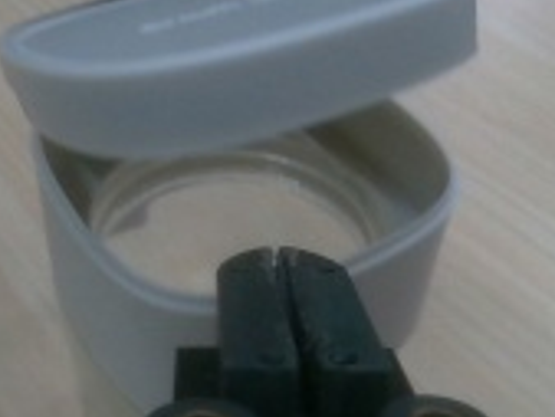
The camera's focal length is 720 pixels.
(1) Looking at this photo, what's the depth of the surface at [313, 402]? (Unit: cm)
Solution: 7.8cm
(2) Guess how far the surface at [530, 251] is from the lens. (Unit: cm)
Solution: 27.7cm
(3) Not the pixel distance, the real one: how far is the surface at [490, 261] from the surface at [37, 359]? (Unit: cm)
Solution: 16.5cm
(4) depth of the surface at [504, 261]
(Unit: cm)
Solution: 27.2cm
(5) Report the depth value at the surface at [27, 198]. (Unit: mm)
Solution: 275mm
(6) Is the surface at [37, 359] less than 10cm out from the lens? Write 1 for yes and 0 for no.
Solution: 0
